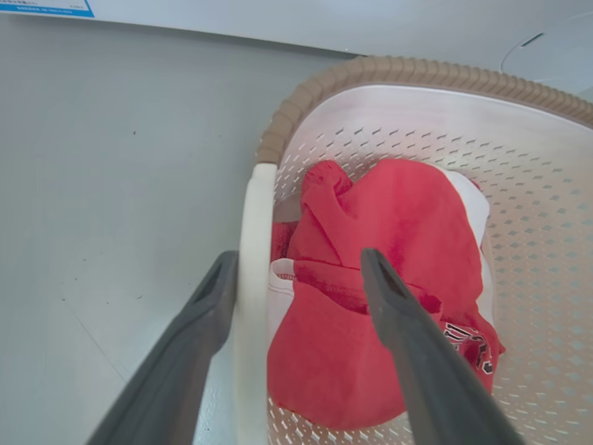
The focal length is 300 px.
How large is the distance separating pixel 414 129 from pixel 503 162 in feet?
0.284

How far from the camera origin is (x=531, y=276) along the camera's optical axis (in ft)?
0.845

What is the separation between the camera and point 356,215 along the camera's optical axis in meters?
0.198

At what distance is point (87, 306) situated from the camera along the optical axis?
0.252m

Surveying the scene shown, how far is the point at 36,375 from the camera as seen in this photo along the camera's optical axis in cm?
23.8

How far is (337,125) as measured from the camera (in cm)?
17.2

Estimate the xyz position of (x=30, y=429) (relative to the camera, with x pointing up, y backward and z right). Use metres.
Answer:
(-0.163, -0.233, -0.210)

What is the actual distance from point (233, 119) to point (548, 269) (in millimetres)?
314

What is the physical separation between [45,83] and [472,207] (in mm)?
381

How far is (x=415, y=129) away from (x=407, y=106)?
2.4cm

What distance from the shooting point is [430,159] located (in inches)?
8.46

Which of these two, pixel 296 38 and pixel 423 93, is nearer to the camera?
pixel 423 93

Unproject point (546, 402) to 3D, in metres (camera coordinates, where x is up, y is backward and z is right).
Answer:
(-0.141, -0.226, 0.196)

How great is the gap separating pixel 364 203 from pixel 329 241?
0.037m

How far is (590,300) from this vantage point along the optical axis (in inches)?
8.74

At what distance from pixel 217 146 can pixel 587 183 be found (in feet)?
1.000

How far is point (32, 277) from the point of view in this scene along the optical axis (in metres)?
0.245

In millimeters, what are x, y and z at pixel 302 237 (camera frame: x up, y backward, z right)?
(-10, -196, 4)

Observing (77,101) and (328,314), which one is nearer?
(328,314)

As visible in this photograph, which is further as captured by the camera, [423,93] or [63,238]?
[63,238]

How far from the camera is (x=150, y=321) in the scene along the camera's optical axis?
260 mm
